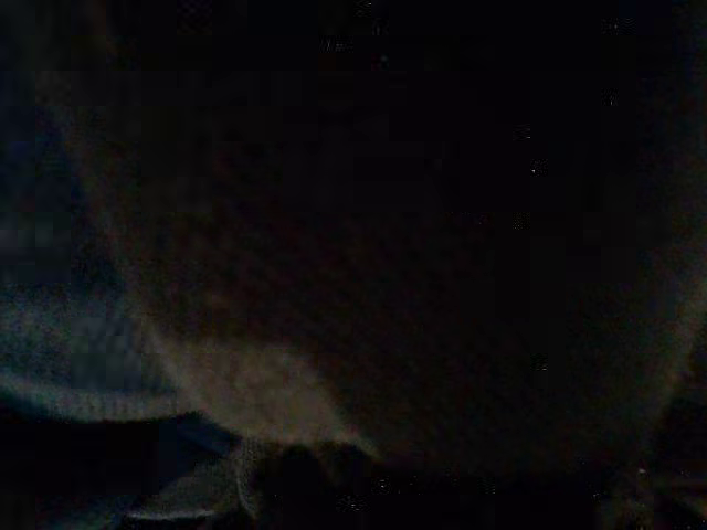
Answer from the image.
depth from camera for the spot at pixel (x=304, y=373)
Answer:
6.4 cm.
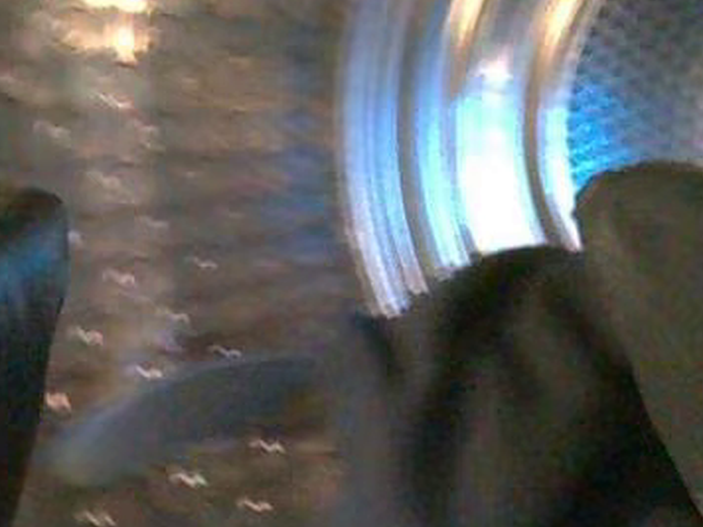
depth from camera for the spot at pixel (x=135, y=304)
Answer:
45.8 cm.
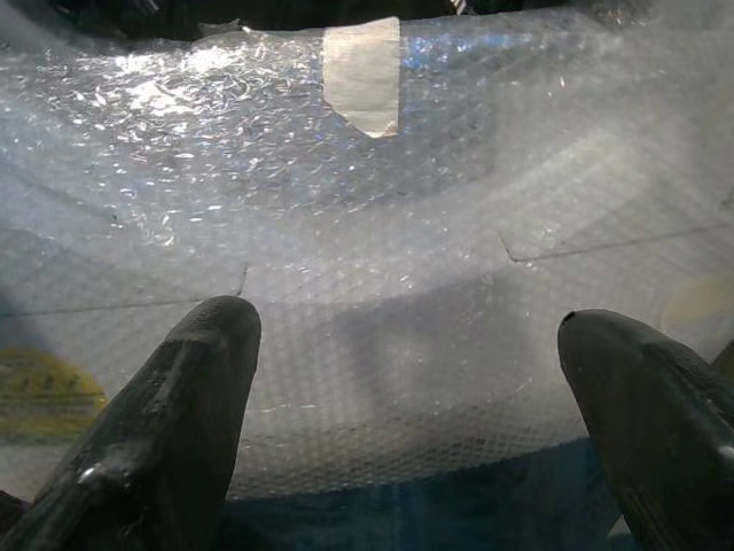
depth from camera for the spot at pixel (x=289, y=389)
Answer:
27.9 cm.
